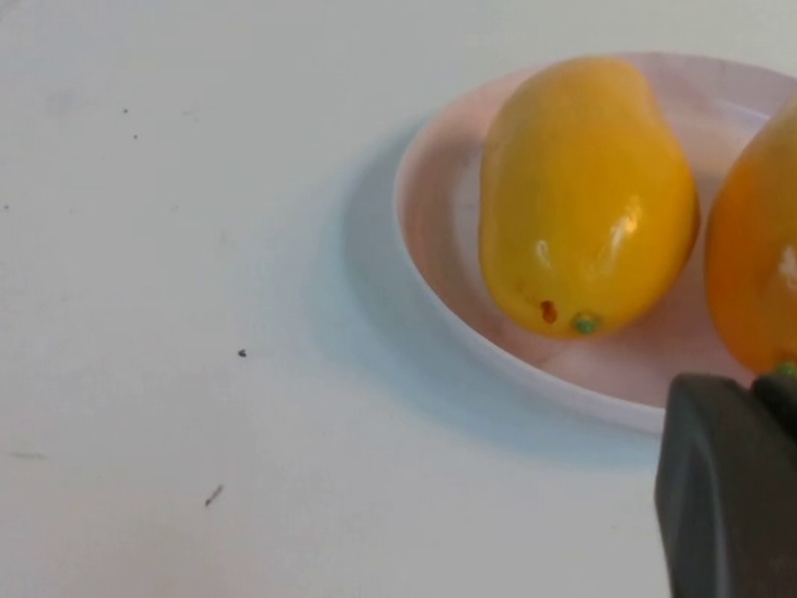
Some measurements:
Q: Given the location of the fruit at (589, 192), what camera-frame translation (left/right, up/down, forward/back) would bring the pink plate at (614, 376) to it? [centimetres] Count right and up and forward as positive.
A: (-1.3, 5.3, -2.6)
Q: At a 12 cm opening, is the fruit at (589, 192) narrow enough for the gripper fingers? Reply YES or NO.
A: YES.
